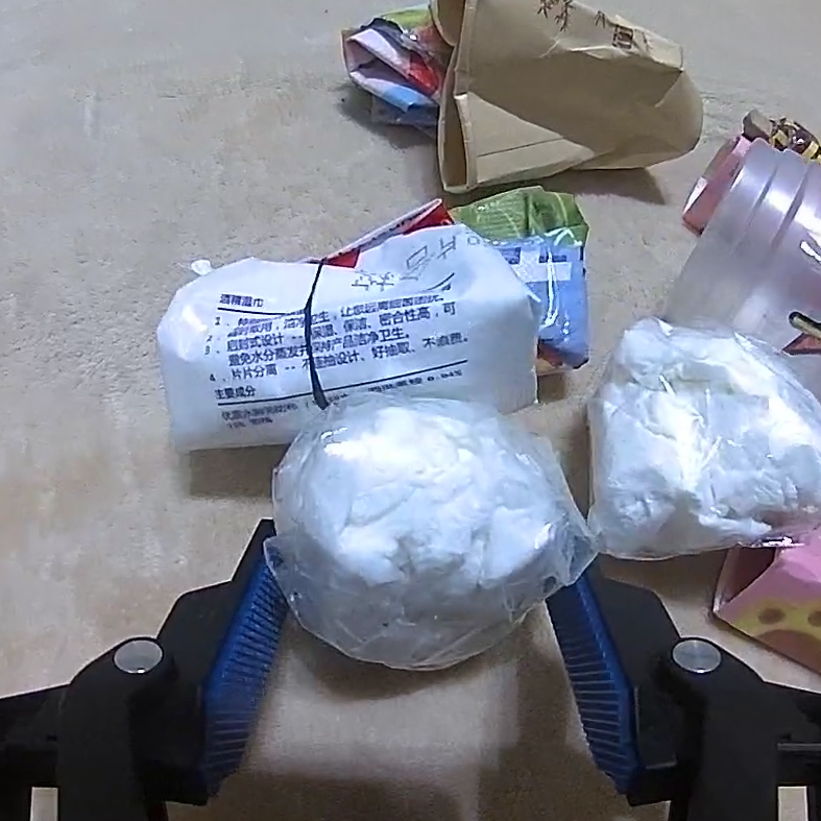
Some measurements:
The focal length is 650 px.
> Scanning the photo from its right edge to its left, does the centre come after or before the brown paper bag at 554,82?
after
> To shove the brown paper bag at 554,82 toward the middle of the image, which side of it do you press on, right or left?
right
